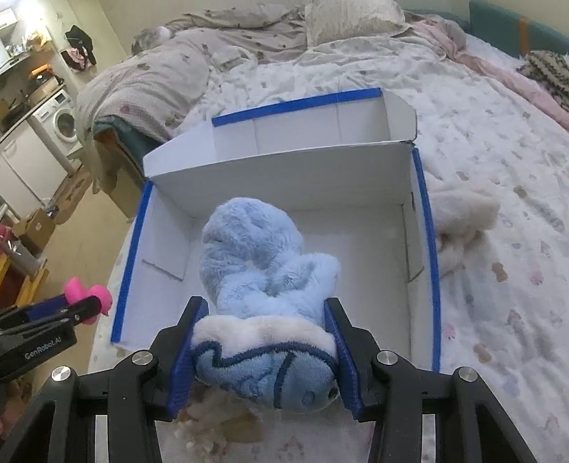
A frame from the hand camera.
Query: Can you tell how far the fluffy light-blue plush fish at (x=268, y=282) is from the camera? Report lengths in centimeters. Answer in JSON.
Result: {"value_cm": 12.4}
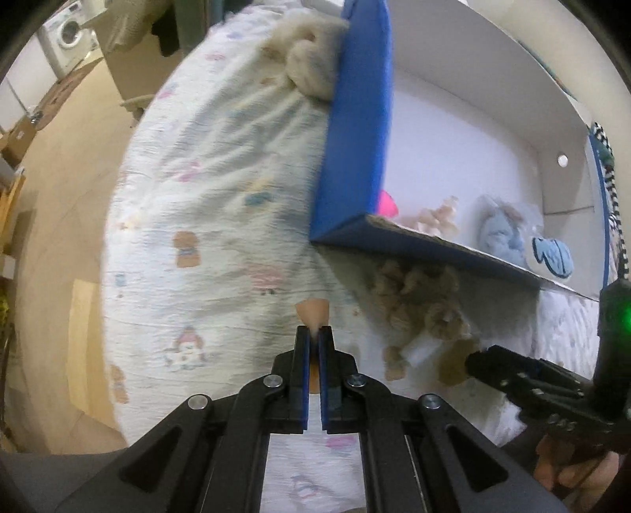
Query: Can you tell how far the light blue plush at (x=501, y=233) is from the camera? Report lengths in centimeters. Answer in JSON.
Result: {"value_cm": 18.2}
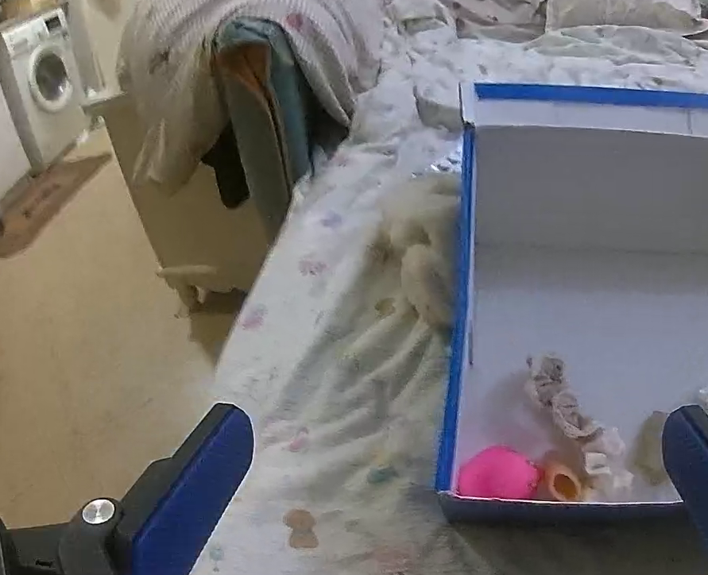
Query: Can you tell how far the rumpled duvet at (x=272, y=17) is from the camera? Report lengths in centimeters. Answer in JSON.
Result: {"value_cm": 49.9}
